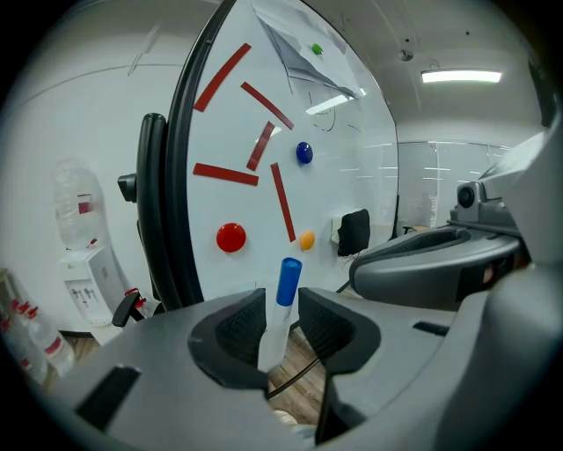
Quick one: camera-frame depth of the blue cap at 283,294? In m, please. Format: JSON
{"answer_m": 0.101}
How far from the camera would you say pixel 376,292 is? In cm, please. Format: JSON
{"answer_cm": 6.3}
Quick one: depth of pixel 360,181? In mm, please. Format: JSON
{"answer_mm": 303}
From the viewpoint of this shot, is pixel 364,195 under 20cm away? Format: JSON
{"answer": false}
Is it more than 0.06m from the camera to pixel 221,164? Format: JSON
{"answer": true}
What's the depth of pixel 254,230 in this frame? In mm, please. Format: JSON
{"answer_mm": 147}
